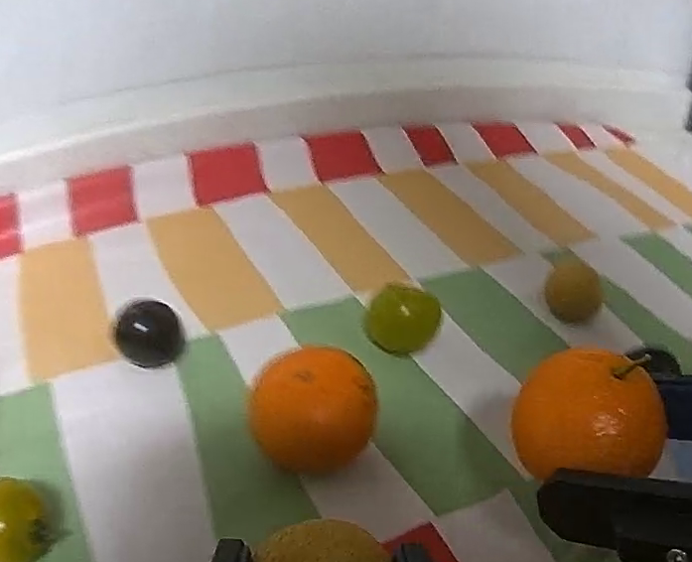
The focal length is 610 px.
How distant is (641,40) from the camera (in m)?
0.51

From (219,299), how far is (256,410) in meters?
0.10

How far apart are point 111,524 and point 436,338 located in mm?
149

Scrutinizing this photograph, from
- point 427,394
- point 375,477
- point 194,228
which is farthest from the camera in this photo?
point 194,228

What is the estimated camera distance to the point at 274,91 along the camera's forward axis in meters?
0.37

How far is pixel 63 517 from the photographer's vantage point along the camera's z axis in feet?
0.55

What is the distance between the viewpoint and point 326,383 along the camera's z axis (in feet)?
0.59

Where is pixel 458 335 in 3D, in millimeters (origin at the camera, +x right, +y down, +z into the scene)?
(48, 22, 258)

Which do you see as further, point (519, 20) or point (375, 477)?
point (519, 20)

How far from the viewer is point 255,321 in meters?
0.26

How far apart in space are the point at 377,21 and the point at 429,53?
0.05 metres

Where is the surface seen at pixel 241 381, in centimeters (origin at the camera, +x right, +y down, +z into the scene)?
(-3.9, 3.7, 22.5)

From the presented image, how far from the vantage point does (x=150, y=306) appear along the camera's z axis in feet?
0.73

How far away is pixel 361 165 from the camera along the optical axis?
0.39 meters

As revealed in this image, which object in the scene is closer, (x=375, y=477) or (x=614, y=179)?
(x=375, y=477)

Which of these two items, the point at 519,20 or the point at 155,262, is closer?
the point at 155,262

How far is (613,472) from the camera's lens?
13.3 cm

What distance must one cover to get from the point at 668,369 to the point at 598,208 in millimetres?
188

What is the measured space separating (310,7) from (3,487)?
0.32 metres

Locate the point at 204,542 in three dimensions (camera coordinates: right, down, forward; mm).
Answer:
(-43, 77, 167)

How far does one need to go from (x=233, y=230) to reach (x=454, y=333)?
129mm

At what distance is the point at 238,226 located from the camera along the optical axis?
0.32 m

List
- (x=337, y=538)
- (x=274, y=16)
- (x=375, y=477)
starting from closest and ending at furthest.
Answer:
(x=337, y=538) < (x=375, y=477) < (x=274, y=16)
